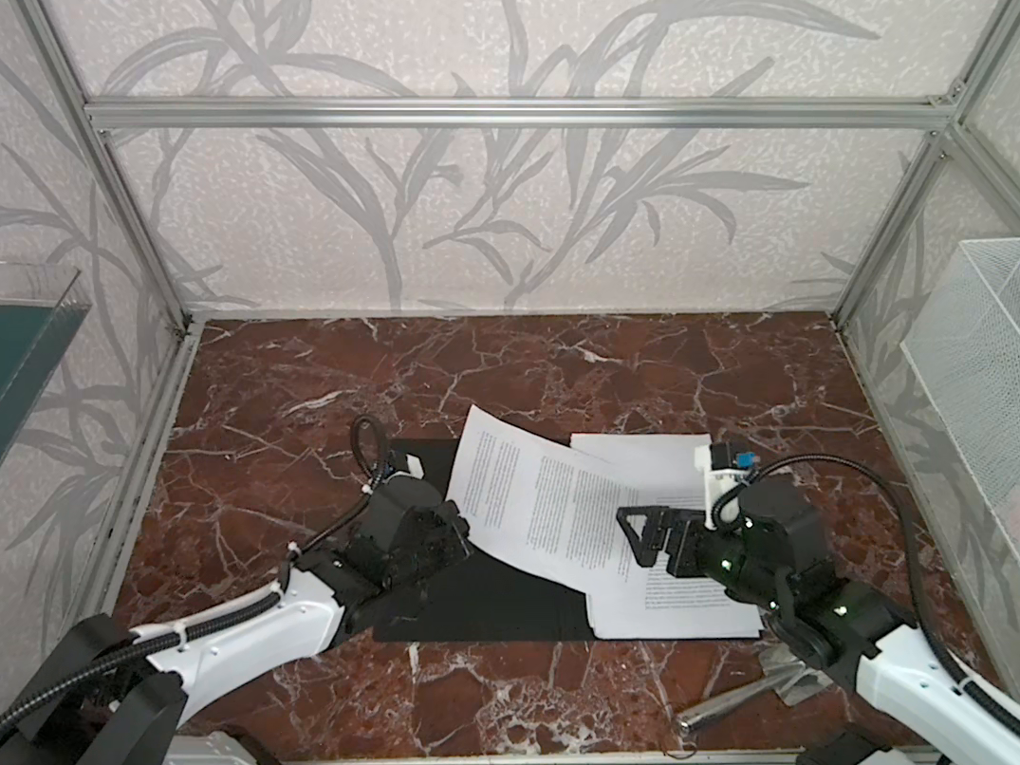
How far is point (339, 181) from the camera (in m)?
1.070
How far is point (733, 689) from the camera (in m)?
0.832
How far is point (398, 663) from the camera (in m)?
0.860
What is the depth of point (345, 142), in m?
1.025
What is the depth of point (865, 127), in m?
1.013
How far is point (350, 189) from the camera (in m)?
1.078
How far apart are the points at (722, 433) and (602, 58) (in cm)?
57.5
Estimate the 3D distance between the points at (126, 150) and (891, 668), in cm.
110.8
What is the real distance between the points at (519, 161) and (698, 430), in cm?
49.8
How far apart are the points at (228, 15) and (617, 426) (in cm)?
78.4
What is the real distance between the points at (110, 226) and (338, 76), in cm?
43.1
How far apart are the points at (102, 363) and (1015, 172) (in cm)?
128.3
